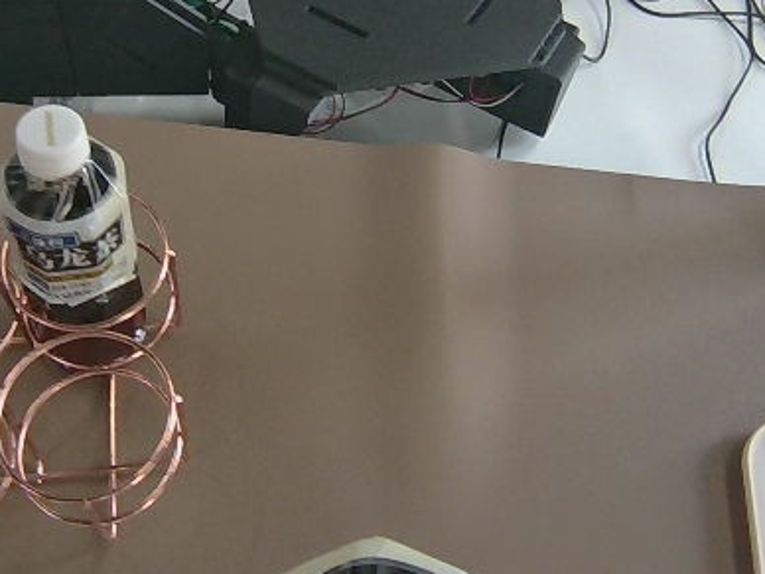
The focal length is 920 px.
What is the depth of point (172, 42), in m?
0.696
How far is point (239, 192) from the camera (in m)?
0.649
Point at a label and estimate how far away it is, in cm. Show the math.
Position in the image: (75, 261)
Endpoints: (20, 257), (131, 217)
Apparent span = sqrt((131 - 20)^2 + (257 - 217)^2) = 118 px
Actual span ≈ 5.6 cm
Distance = focal length * actual span / apparent span = 920 * 5.6 / 118 = 43.7 cm
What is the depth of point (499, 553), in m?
0.548
